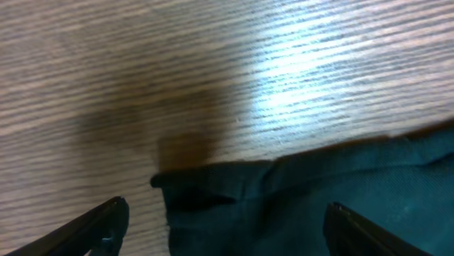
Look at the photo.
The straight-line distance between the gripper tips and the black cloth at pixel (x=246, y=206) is 1.3 in.
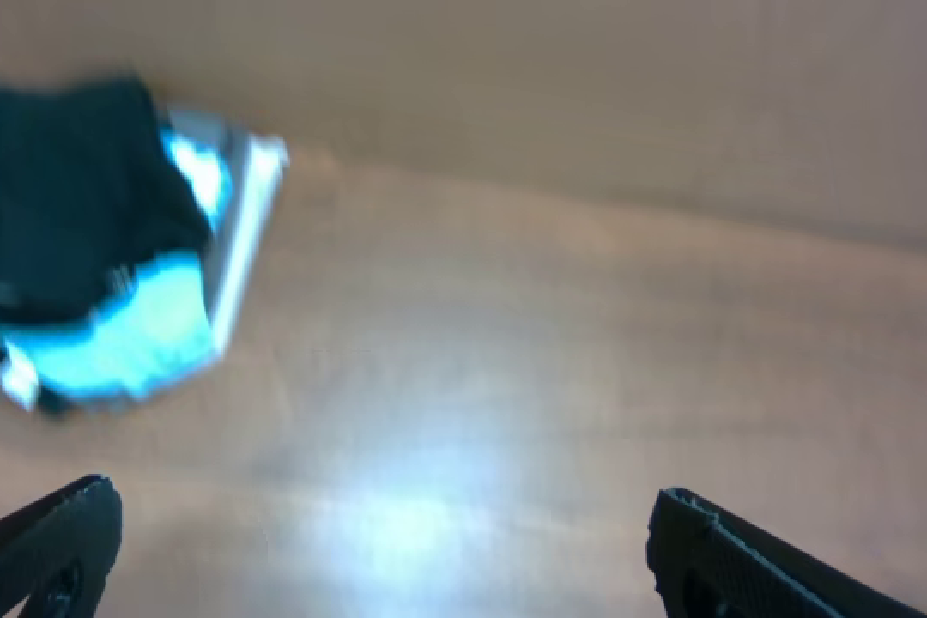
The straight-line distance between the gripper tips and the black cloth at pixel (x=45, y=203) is 16.0 in.
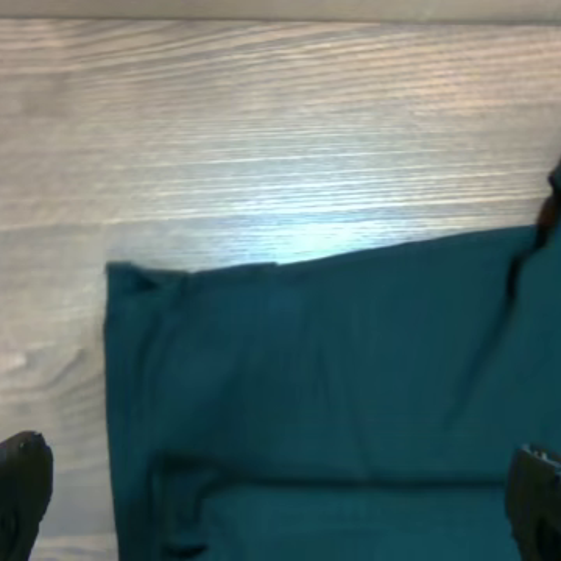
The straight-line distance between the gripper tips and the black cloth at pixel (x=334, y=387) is 11.0 in.
